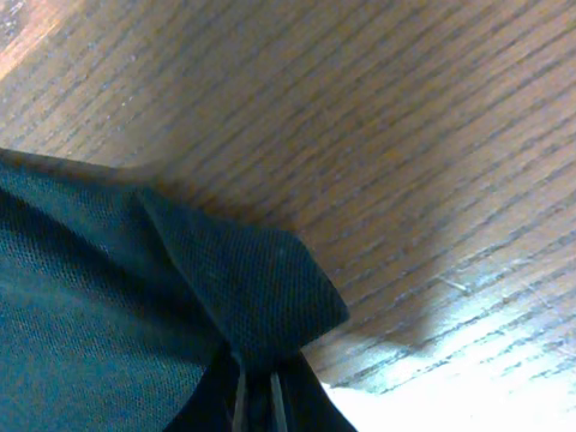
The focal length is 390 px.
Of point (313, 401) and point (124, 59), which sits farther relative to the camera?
point (124, 59)

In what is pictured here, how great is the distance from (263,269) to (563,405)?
7.3cm

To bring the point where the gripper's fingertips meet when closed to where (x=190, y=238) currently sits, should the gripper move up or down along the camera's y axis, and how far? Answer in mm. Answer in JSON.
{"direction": "up", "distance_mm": 29}

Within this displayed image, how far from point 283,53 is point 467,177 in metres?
0.047

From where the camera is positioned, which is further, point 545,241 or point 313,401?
point 545,241

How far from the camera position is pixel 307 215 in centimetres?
9.1

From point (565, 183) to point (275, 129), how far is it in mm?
61

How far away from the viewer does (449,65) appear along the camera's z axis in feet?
0.268

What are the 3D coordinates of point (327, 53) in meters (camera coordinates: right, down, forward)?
(0.008, -0.035, 0.084)

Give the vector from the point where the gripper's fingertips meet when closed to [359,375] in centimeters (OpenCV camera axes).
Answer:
(2.5, 0.4, 0.2)

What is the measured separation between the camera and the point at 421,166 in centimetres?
8.6

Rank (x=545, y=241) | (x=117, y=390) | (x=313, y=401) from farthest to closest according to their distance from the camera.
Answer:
(x=117, y=390), (x=545, y=241), (x=313, y=401)

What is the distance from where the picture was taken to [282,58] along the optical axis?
0.279ft

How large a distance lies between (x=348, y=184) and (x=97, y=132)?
0.063 meters

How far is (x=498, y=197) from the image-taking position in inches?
3.36

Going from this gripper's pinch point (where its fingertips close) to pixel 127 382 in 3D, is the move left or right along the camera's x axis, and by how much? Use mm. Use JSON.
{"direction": "left", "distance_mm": 37}

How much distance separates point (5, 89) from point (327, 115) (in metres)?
0.083

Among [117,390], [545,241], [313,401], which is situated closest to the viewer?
[313,401]

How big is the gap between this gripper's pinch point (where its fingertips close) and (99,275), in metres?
0.046

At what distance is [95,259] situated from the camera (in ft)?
0.324

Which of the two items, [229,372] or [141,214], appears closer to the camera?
[229,372]

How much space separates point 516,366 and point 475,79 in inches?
2.51

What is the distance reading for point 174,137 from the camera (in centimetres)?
9.1

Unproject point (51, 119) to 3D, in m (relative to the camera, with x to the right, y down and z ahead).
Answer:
(-0.061, -0.025, 0.094)

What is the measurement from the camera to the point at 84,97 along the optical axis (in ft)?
0.302

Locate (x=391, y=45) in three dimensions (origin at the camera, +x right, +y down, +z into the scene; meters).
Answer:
(0.021, -0.035, 0.082)

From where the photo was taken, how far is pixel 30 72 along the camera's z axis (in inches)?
3.65
